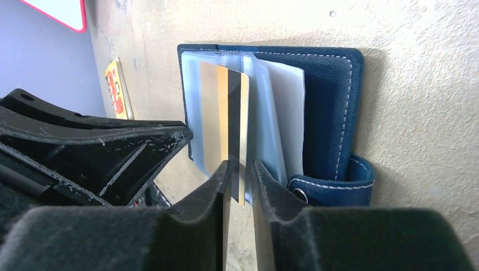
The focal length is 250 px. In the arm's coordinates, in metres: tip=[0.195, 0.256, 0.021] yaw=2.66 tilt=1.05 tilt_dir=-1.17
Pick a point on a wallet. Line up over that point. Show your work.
Wallet: at (335, 182)
Where the gripper would land: (241, 164)
Gap right in the picture ≈ 0.064 m
Gap up in the picture ≈ 0.014 m, ignoring height (the point only appears below the landing spot because of the viewpoint)
Picture right, in the arm's axes = (cos(yaw), sin(yaw)) = (cos(2.66), sin(2.66)) = (-0.886, 0.463)
Picture up, in the arm's axes = (-sin(yaw), cos(yaw)) = (-0.463, -0.886)
Move = gap right × picture right + gap up × picture up = 0.064 × (-0.886, 0.463) + 0.014 × (-0.463, -0.886) = (-0.063, 0.017) m
New position = tip + move = (0.195, 0.256) + (-0.063, 0.017) = (0.132, 0.273) m
Length of the move = √((-0.063)² + 0.017²) = 0.065 m
Lined up already (within 0.02 m)? 0.065 ≥ 0.02, so no
